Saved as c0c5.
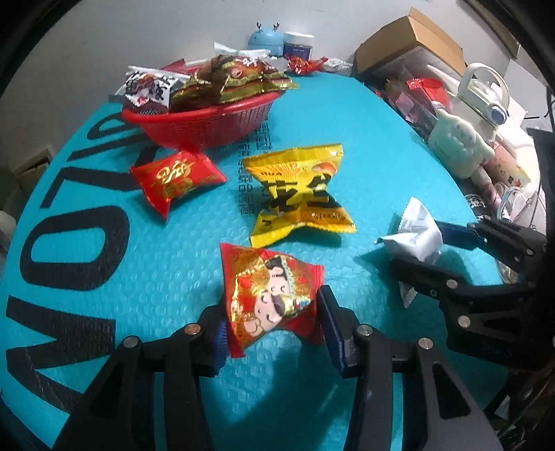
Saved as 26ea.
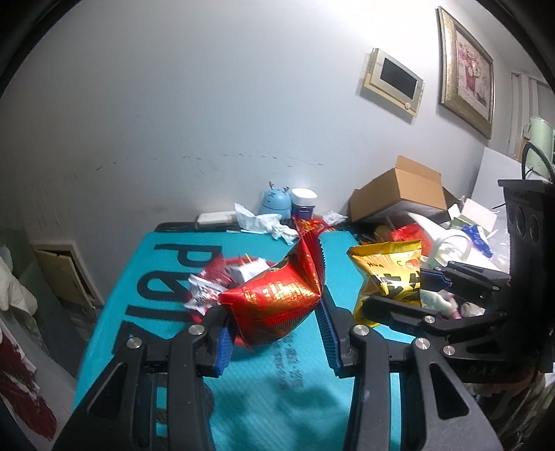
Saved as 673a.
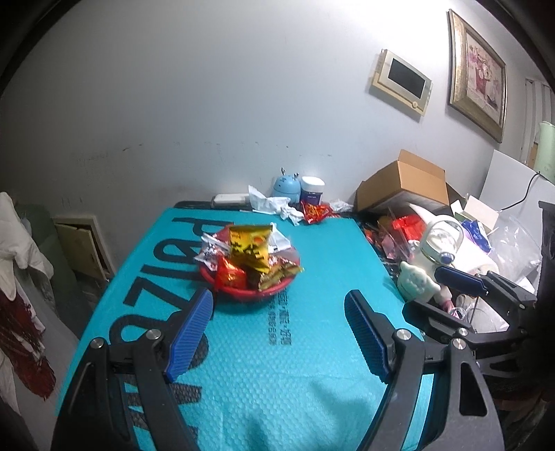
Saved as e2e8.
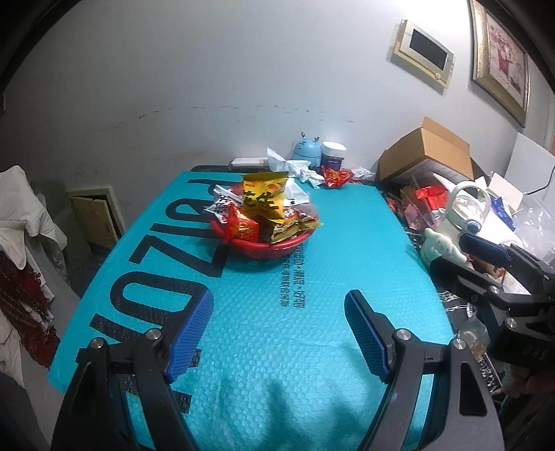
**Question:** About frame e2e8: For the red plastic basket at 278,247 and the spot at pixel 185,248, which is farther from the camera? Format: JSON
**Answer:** {"value": "spot at pixel 185,248"}

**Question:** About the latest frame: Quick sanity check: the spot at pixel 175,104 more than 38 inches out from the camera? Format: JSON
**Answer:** {"value": false}

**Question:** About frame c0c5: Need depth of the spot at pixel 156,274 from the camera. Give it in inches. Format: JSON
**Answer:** {"value_in": 4.9}

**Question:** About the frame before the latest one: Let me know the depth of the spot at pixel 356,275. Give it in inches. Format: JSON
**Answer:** {"value_in": 17.1}

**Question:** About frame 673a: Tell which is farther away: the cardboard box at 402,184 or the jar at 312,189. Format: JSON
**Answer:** {"value": "jar"}

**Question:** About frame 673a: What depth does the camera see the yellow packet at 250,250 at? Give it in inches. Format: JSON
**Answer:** {"value_in": 11.9}

